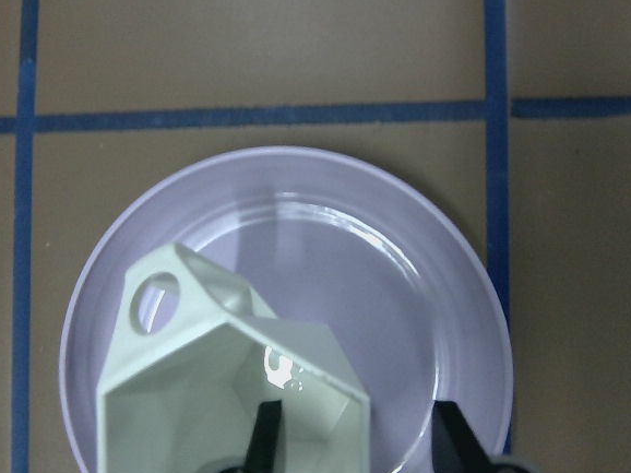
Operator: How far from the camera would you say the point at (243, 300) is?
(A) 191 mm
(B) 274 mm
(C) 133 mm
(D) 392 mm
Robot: (A) 191 mm
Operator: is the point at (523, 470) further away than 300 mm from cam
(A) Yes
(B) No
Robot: (B) No
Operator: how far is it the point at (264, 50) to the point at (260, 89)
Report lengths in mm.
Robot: 19 mm
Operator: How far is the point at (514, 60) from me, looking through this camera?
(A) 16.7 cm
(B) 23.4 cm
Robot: (B) 23.4 cm
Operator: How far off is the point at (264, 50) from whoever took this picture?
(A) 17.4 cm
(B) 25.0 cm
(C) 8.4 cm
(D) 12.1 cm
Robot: (B) 25.0 cm
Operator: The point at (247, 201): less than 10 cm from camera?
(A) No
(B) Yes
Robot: (A) No
